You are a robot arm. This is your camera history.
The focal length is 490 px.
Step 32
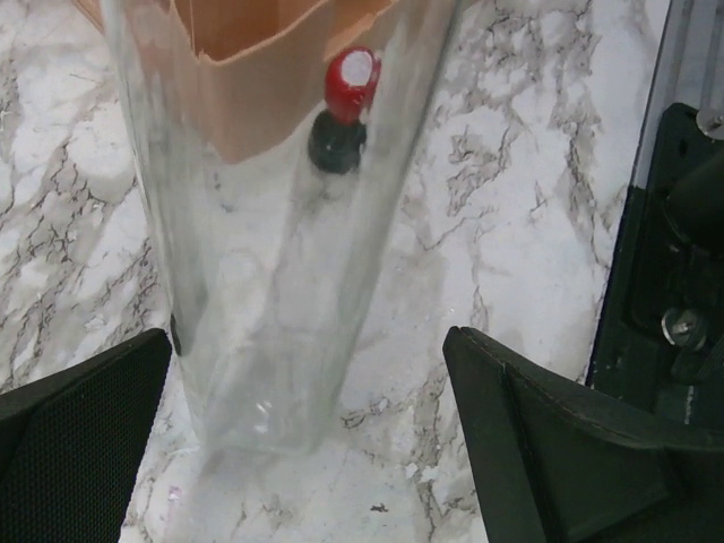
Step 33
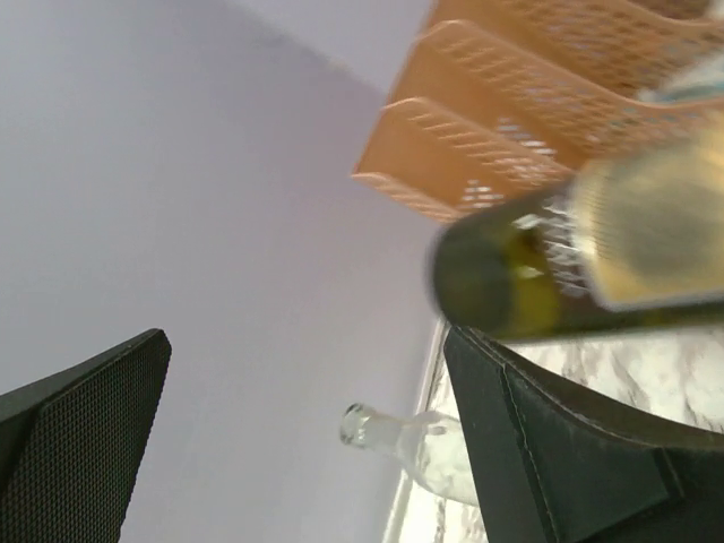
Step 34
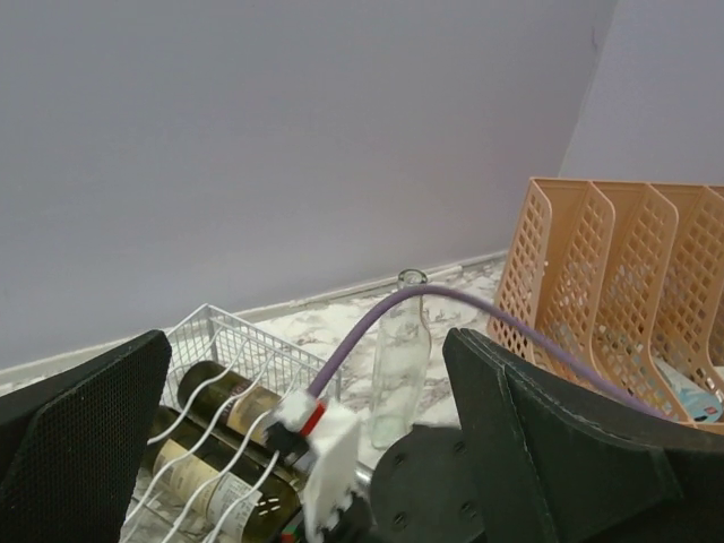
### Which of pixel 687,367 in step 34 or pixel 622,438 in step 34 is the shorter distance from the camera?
pixel 622,438 in step 34

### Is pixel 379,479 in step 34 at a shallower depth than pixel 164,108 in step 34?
Yes

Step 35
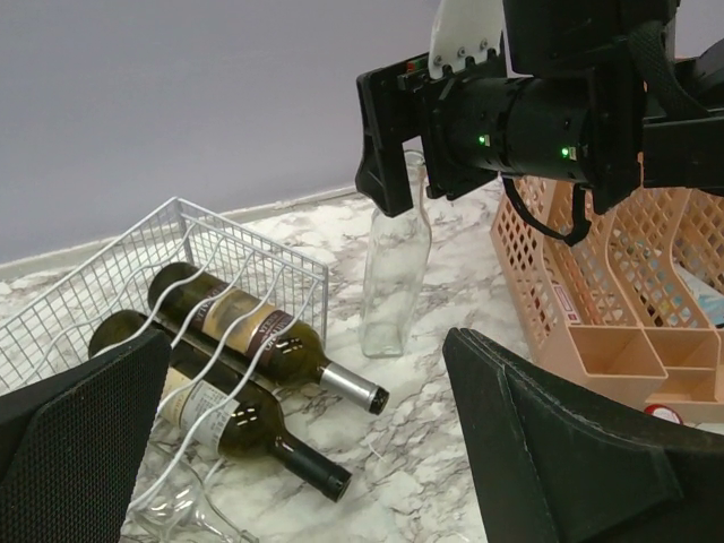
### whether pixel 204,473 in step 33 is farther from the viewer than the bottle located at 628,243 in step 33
Yes

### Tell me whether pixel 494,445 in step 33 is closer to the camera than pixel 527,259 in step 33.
Yes

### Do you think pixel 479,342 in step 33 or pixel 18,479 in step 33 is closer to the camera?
pixel 18,479 in step 33

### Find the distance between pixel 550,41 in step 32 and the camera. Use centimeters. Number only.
40.9

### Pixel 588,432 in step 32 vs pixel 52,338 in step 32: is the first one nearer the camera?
Yes

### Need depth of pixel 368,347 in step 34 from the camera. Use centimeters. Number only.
77.9

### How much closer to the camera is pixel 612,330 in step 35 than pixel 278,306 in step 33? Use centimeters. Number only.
12.8

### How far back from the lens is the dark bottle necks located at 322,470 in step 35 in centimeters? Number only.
43.2

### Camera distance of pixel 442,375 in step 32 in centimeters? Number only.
29.0

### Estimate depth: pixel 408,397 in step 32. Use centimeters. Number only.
28.2

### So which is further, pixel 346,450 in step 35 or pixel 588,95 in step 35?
pixel 346,450 in step 35

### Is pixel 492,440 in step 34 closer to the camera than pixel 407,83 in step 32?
Yes

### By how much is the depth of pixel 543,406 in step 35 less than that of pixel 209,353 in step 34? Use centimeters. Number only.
55.4

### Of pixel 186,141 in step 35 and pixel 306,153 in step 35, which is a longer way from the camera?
pixel 306,153 in step 35

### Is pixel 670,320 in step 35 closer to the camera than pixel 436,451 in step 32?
No

